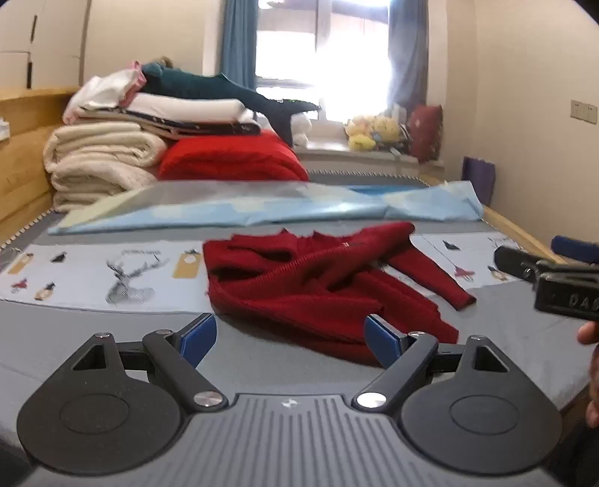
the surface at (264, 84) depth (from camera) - 203.1 cm
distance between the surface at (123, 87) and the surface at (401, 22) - 213.1 cm
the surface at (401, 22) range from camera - 159.2 cm
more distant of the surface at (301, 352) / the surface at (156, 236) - the surface at (156, 236)
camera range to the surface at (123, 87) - 85.1 cm
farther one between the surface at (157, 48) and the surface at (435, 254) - the surface at (157, 48)
